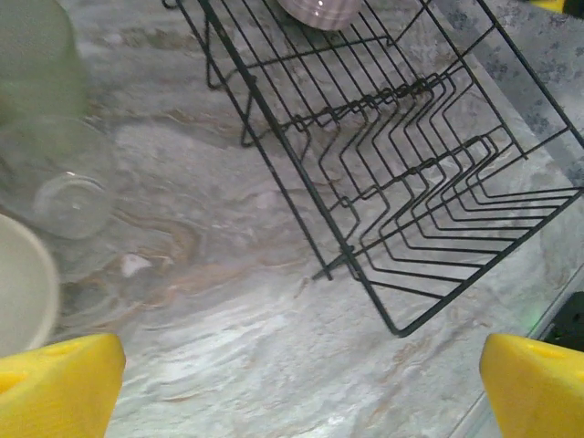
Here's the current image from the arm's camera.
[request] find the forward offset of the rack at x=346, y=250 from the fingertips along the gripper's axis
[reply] 13 centimetres
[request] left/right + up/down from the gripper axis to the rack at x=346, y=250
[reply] right by 3 centimetres; down by 5 centimetres
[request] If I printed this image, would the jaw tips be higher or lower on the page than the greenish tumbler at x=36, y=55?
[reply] lower
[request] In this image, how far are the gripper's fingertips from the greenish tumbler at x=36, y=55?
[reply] 24 centimetres
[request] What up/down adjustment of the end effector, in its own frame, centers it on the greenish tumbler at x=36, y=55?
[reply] up by 7 centimetres
